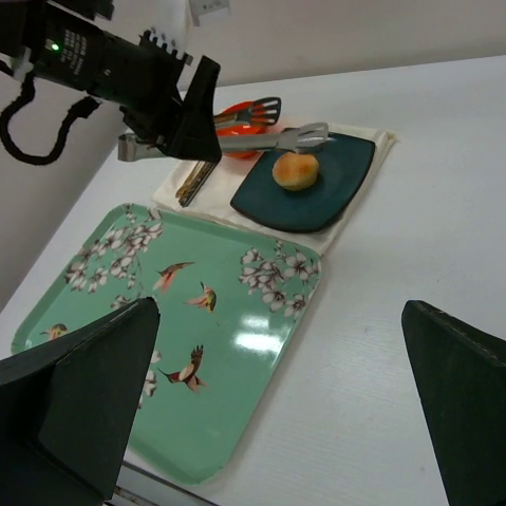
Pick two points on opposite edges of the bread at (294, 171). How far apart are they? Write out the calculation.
Actual size ≈ 6.6 cm
Edges: (273, 171), (318, 171)
Size in pixels = 318 - 273 = 45 px
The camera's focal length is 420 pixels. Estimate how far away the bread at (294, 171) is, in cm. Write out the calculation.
Depth = focal length * actual size / size in pixels = 420 * 6.6 / 45 = 61.6 cm
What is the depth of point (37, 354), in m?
0.092
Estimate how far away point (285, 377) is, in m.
0.468
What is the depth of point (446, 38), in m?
0.656
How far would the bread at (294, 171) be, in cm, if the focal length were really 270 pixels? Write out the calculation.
Depth = focal length * actual size / size in pixels = 270 * 6.6 / 45 = 39.6 cm
